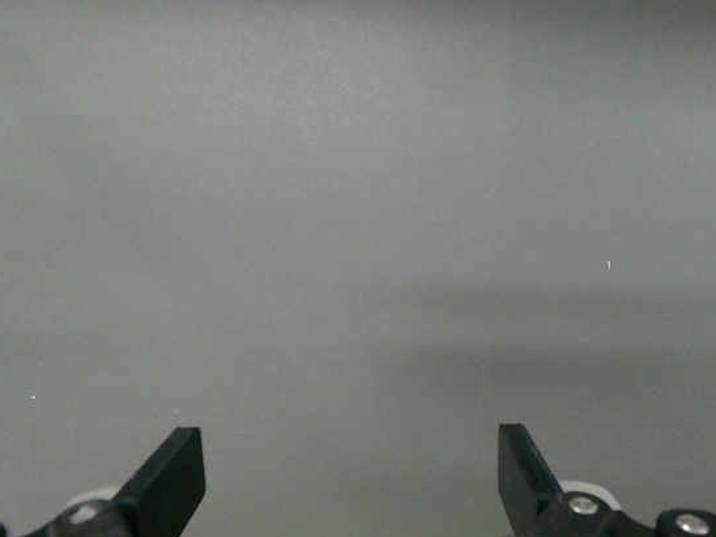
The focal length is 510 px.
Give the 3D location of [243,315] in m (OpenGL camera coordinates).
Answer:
(-0.135, -0.056, -0.610)

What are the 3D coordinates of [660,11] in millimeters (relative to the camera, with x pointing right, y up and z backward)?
(309, 263, -496)

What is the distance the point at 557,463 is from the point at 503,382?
0.127 m

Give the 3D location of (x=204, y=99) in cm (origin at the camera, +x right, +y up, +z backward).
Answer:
(-16.8, 18.6, -56.4)

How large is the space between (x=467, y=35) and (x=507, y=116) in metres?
0.094

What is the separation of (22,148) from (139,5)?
0.213m

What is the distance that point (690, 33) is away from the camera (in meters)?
0.497

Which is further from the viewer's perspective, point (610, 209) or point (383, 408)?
point (383, 408)

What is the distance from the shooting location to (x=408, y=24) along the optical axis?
52.6cm

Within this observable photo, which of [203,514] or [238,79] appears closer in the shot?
[238,79]

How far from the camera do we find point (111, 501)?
0.117 metres

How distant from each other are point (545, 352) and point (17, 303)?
0.640m

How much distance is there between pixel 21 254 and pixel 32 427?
0.229m

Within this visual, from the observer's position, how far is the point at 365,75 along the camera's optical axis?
541 mm

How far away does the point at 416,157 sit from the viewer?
552mm

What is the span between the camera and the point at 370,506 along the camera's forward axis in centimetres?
64.5

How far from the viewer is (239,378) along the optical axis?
0.627m

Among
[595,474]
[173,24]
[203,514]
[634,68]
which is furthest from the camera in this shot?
[203,514]

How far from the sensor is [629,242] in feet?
1.788

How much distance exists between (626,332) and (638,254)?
92mm

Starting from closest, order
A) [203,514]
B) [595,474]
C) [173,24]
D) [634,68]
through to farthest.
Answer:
1. [634,68]
2. [173,24]
3. [595,474]
4. [203,514]

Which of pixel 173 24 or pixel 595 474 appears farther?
pixel 595 474

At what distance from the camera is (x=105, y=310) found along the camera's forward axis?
62.7cm
